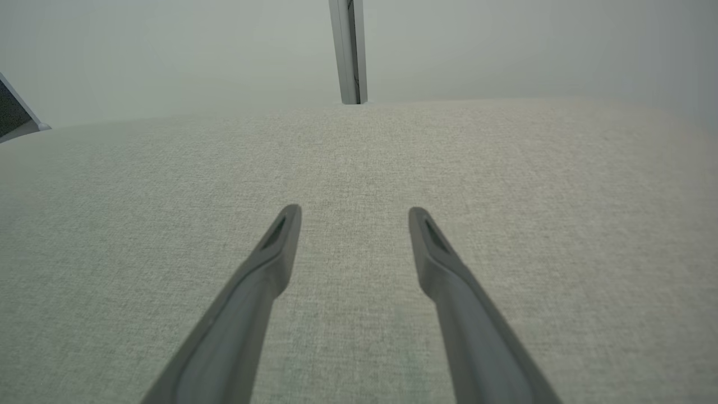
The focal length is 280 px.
<question>Of point (630, 38) and point (475, 200), which has the smaller depth?</question>
<answer>Point (475, 200)</answer>
<question>depth from camera for point (584, 111)</question>
<answer>Approx. 0.300 metres</answer>
<question>Check which of point (387, 110) and point (253, 333) is farther from the camera.</question>
<answer>Point (387, 110)</answer>
<question>Of point (409, 139) and point (226, 243), which sits deeper in the scene?</question>
<answer>Point (409, 139)</answer>
<question>Could you work out the distance between point (475, 200) and point (630, 38)?</question>
<answer>Approx. 0.610 metres</answer>
